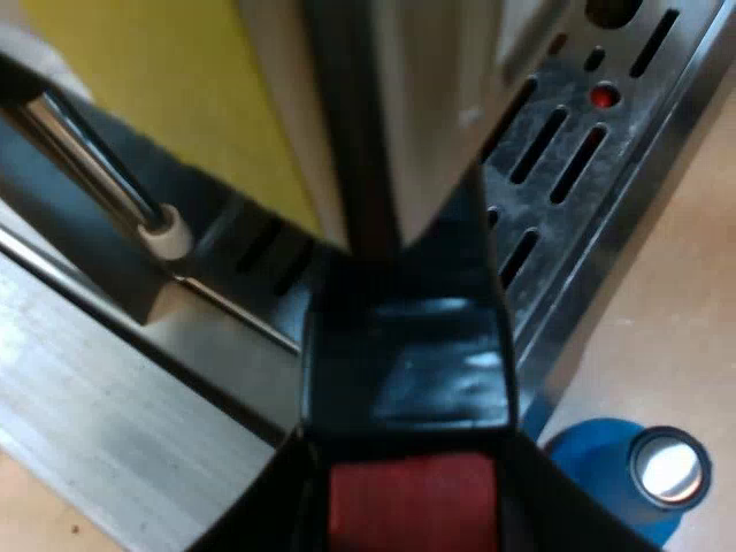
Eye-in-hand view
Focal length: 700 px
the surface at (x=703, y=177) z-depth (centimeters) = 31
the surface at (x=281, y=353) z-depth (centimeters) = 24
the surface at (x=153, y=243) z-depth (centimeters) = 21
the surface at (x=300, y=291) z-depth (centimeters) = 24
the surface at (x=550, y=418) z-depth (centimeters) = 28
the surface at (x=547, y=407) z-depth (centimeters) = 25
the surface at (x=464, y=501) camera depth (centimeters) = 8
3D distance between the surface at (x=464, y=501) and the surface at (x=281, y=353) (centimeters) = 16
